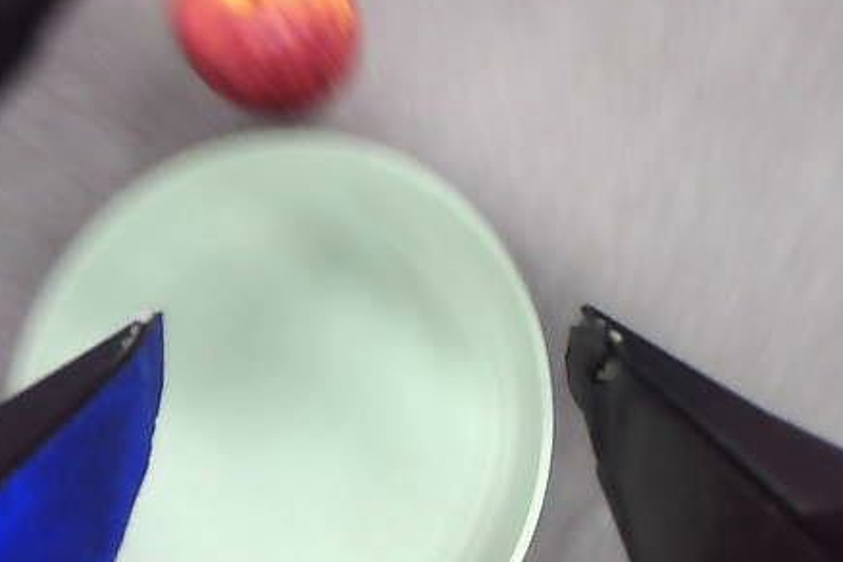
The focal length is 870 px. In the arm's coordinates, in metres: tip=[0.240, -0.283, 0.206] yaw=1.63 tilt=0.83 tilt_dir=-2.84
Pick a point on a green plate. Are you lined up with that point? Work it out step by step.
Green plate: pixel (353, 435)
Spot straight below the gripper: (514, 468)
Error right in the image ≈ -0.058 m
Error up in the image ≈ 0.013 m
Image right, in the arm's axes = (cos(yaw), sin(yaw)) = (cos(1.63), sin(1.63)) = (-0.059, 0.998)
Image up, in the arm's axes = (-sin(yaw), cos(yaw)) = (-0.998, -0.059)
Move = error right × image right + error up × image up = -0.058 × (-0.059, 0.998) + 0.013 × (-0.998, -0.059) = (-0.010, -0.059) m
Goal = tip + move = (0.240, -0.283) + (-0.010, -0.059) = (0.230, -0.342) m
Distance to move = √((-0.010)² + (-0.059)²) = 0.060 m
Lined up (within 0.02 m)? 0.060 ≥ 0.02, so no
